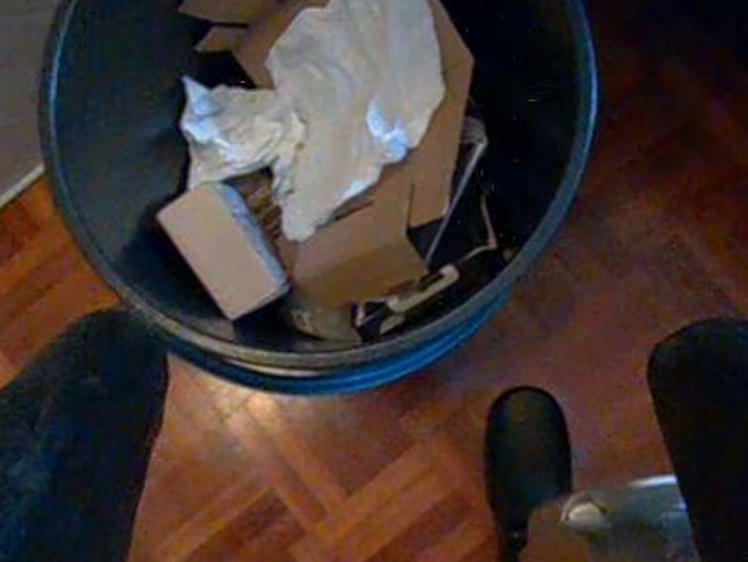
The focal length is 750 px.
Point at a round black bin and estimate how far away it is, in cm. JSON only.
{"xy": [120, 54], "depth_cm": 38.4}
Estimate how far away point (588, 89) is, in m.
0.321
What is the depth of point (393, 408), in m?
0.604
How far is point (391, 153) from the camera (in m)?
0.380
